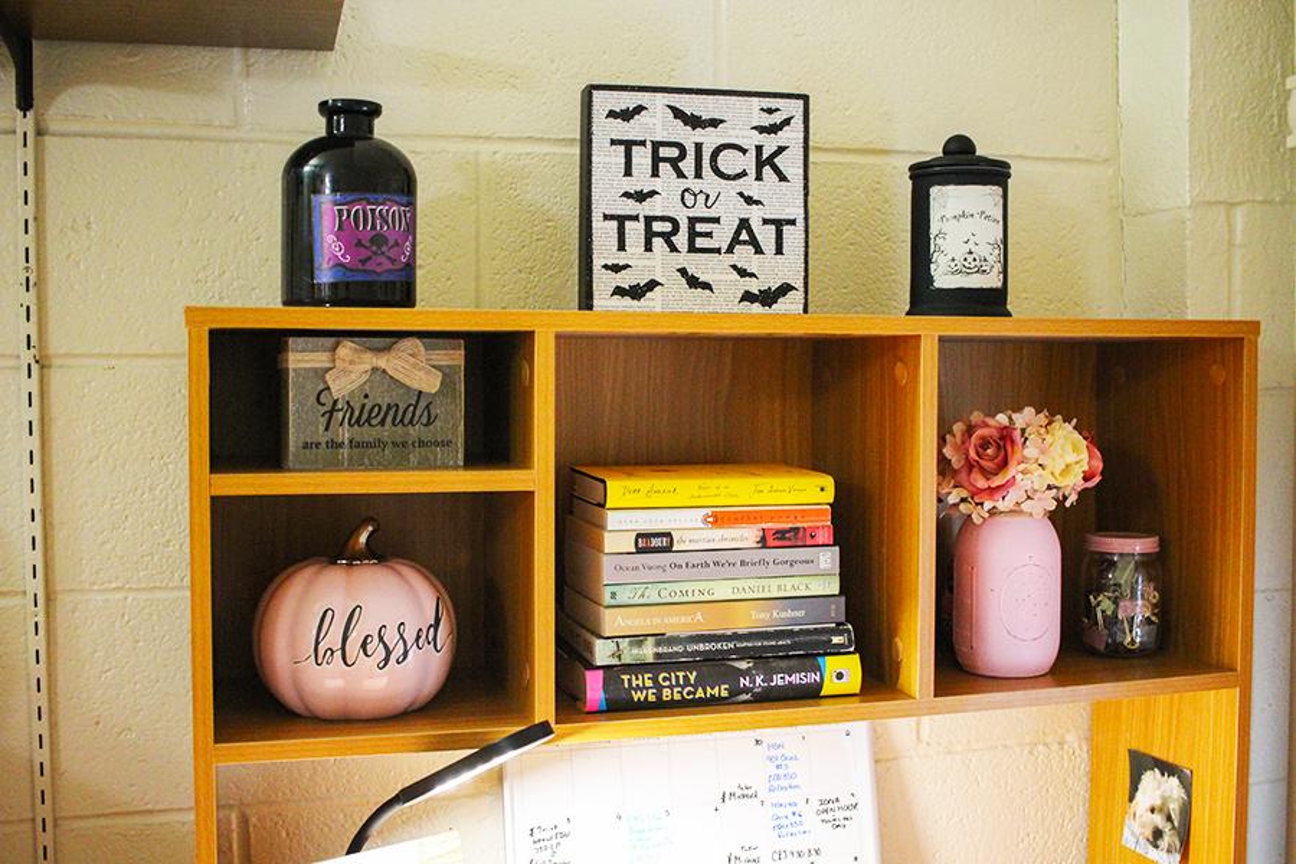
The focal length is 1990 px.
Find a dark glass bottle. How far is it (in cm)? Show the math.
Location: (349, 215)
Edge pixels: (347, 100), (350, 306)
Size in the image = √((350 − 347)² + (306 − 100)²) = 206 px
Physical size ≈ 16.1 cm
Depth = focal length × physical size / size in the image = 1990 × 16.1 / 206 = 155.5 cm
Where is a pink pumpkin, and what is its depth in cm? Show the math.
Location: (354, 635)
Edge pixels: (252, 642), (454, 627)
Size in the image = √((454 − 252)² + (642 − 627)²) = 203 px
Physical size ≈ 16.0 cm
Depth = focal length × physical size / size in the image = 1990 × 16.0 / 203 = 156.8 cm
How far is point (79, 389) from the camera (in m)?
1.70
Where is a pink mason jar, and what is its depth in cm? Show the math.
Location: (1007, 596)
Edge pixels: (1005, 677), (1010, 513)
Size in the image = √((1010 − 1005)² + (677 − 513)²) = 164 px
Physical size ≈ 14.2 cm
Depth = focal length × physical size / size in the image = 1990 × 14.2 / 164 = 172.3 cm
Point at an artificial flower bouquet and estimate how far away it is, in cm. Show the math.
Location: (1015, 464)
Edge pixels: (941, 471), (1102, 457)
Size in the image = √((1102 − 941)² + (471 − 457)²) = 162 px
Physical size ≈ 14.0 cm
Depth = focal length × physical size / size in the image = 1990 × 14.0 / 162 = 172.0 cm
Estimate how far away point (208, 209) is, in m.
1.72
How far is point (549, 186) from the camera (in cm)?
179.5
